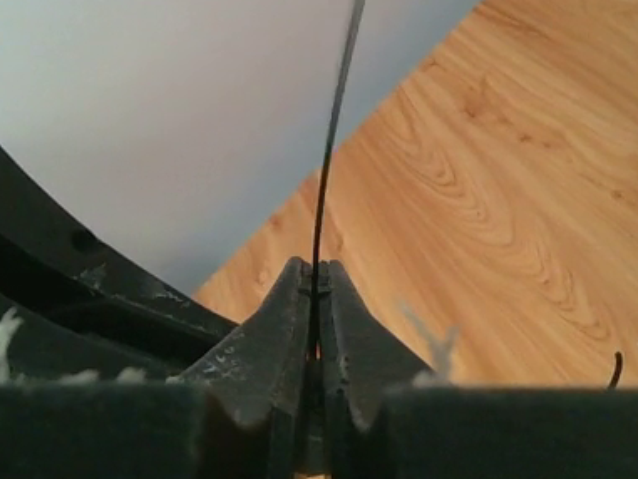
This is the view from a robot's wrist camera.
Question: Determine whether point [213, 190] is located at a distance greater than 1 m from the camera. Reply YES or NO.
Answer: NO

